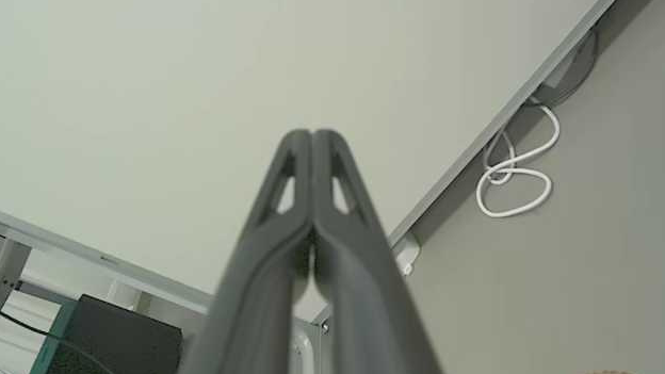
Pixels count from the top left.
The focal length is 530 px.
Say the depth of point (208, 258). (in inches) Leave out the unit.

38.5

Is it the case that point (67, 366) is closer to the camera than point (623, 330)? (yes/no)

no

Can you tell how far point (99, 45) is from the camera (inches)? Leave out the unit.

27.8

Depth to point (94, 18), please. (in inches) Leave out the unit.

26.9

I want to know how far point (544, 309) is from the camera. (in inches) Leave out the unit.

27.7

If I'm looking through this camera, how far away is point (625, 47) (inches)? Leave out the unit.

29.1

